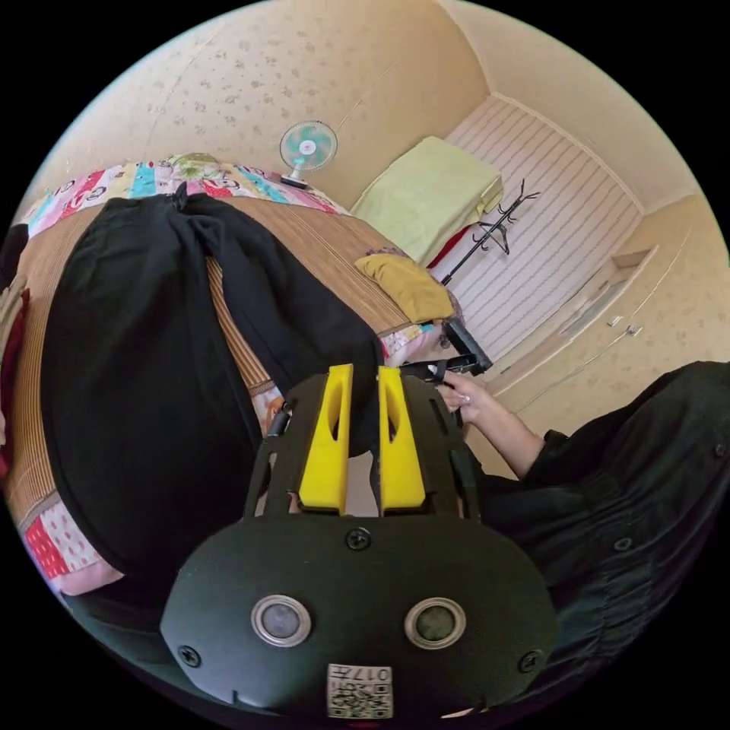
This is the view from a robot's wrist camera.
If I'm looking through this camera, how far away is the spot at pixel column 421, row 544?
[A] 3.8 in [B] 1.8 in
[B] 1.8 in
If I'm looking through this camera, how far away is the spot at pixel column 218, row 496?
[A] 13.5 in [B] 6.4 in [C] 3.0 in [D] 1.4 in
[B] 6.4 in
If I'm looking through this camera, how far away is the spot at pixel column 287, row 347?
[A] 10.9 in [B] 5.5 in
[A] 10.9 in
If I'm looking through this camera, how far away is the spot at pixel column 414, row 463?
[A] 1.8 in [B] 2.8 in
[B] 2.8 in
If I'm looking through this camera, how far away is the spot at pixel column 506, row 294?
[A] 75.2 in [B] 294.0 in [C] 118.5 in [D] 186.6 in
[A] 75.2 in
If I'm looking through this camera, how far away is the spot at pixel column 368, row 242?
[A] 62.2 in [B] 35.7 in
[B] 35.7 in
